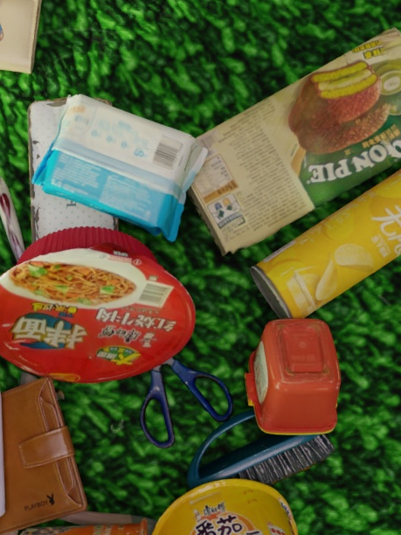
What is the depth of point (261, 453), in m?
0.739
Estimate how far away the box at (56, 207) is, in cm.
78.0
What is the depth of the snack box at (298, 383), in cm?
73.1
